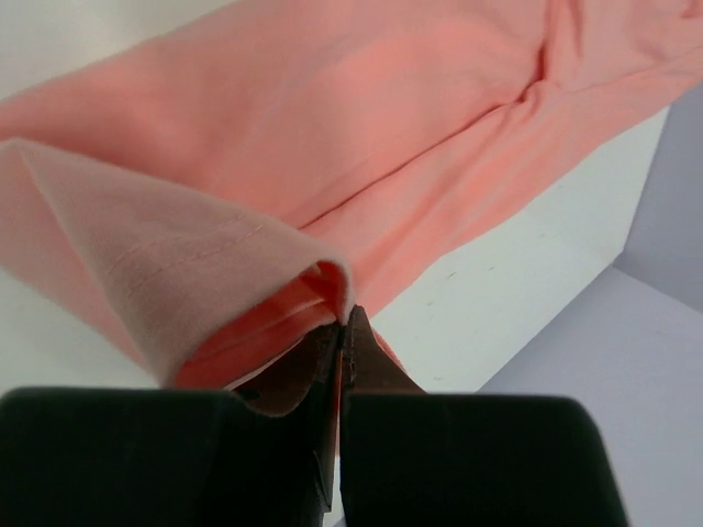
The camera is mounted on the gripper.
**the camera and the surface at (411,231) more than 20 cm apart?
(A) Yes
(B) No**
(A)

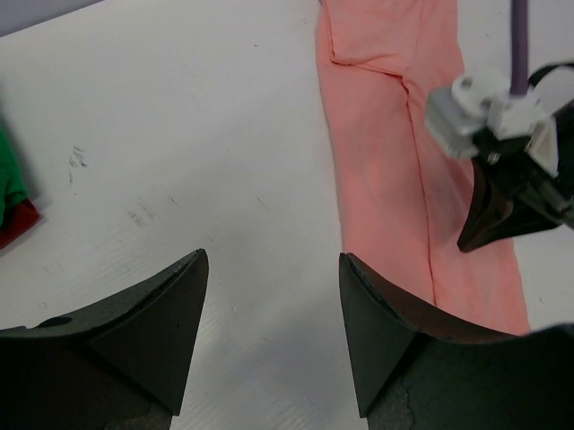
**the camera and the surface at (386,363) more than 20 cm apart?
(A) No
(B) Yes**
(A)

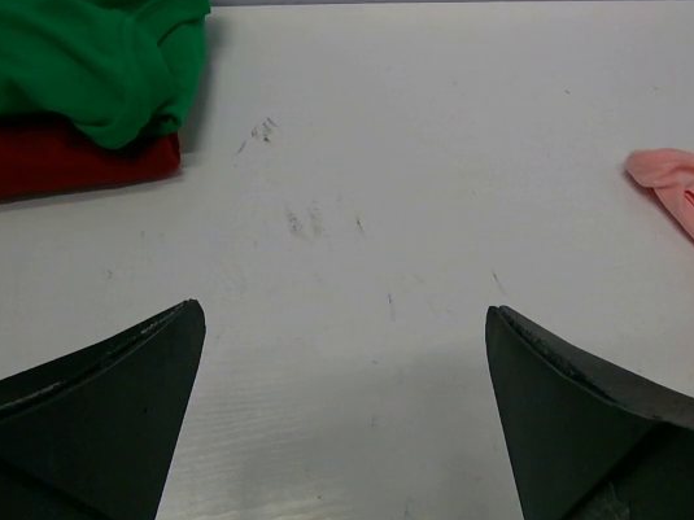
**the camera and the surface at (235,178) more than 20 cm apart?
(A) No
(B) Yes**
(B)

